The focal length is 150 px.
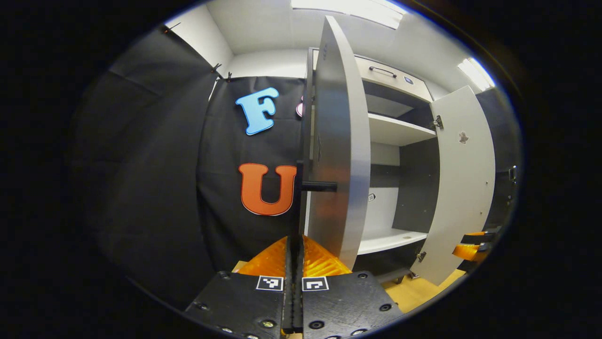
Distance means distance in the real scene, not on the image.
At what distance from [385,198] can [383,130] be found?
0.374m

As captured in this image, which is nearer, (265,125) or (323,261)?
(323,261)

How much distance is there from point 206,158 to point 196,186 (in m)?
0.165

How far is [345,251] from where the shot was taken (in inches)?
4.48

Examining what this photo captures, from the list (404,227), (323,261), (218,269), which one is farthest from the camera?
(218,269)

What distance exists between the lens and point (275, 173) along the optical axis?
0.701 metres

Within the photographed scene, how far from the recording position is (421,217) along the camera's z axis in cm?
41.3

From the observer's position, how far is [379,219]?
0.591 metres

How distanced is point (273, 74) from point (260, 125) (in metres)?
0.441

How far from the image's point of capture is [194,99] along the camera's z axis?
19.92 inches

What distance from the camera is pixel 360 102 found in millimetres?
120

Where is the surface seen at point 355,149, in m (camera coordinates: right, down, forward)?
(0.047, -0.022, 0.118)

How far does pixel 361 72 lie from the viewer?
31.3 centimetres

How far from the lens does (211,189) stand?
638mm

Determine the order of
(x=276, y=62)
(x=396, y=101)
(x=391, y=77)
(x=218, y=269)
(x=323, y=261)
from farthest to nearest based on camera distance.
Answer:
(x=276, y=62) > (x=218, y=269) > (x=396, y=101) > (x=391, y=77) > (x=323, y=261)

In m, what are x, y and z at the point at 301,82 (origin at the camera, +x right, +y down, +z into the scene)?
(0.012, -0.613, 0.759)

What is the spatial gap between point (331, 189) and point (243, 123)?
702 mm

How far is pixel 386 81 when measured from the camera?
12.50 inches

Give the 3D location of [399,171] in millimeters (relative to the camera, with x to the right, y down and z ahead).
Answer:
(480, -4, 609)

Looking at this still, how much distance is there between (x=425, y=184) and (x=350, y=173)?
21.20 inches

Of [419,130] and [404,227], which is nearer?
[419,130]

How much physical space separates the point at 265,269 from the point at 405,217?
67.0cm
